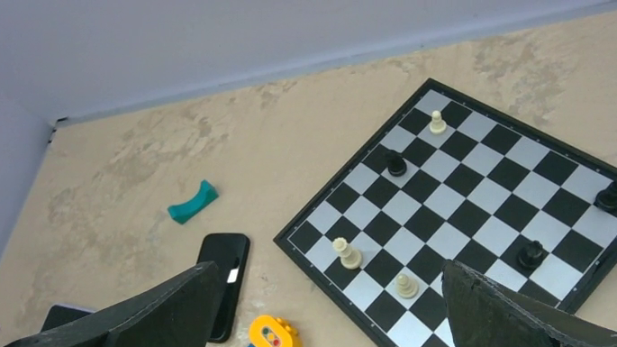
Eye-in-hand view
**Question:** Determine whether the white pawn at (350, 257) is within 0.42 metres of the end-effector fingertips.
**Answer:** yes

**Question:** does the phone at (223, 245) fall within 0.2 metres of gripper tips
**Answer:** no

